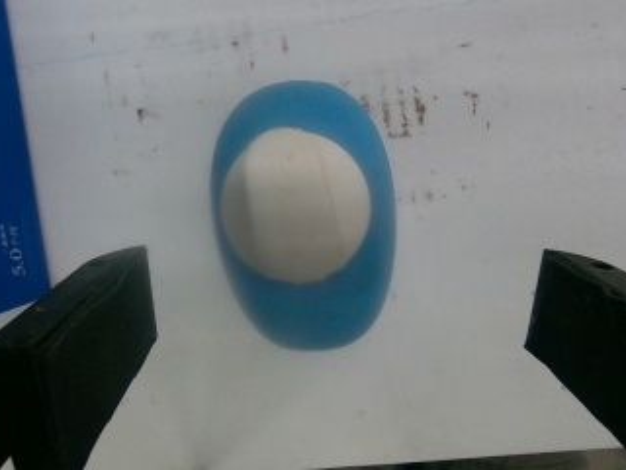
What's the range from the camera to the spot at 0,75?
The camera is 0.256 meters from the spot at 0,75.

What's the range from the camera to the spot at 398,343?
The camera is 0.289 meters from the spot at 398,343.

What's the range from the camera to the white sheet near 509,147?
The camera is 0.274 meters from the white sheet near 509,147.

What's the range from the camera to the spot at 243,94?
The camera is 0.273 meters from the spot at 243,94.

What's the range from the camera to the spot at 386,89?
The camera is 0.271 meters from the spot at 386,89.

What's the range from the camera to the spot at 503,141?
The camera is 0.274 meters from the spot at 503,141.

